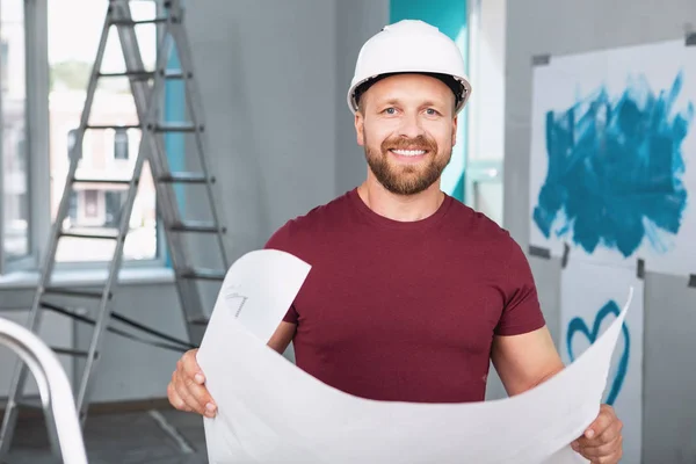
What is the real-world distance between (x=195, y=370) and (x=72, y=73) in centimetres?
420

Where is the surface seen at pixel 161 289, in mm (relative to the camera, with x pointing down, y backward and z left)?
(291, -4680, 942)

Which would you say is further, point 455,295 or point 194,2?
point 194,2

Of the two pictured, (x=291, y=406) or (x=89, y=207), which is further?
(x=89, y=207)

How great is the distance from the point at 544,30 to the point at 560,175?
18.5 inches

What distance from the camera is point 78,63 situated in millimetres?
4852

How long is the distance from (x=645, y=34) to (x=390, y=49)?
1348 mm

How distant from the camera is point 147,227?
501 centimetres

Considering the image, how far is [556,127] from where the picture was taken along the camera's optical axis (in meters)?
2.71

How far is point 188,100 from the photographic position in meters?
3.93

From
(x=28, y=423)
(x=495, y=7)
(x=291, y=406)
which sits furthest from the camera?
(x=28, y=423)

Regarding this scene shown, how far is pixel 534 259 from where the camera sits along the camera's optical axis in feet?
9.46

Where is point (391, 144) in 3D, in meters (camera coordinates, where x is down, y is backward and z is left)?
(-0.11, -1.19, -0.06)

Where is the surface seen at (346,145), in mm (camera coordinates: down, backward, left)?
(-429, -4594, 9)

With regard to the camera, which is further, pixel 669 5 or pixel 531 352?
pixel 669 5

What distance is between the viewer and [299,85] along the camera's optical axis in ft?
15.9

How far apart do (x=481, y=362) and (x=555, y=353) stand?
10 centimetres

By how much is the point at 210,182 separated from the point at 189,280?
445 mm

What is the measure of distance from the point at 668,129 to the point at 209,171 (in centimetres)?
224

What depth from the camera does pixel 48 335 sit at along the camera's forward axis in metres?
4.46

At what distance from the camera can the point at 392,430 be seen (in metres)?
0.77

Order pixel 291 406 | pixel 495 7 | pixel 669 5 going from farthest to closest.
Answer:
pixel 495 7
pixel 669 5
pixel 291 406

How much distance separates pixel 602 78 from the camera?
2467 millimetres
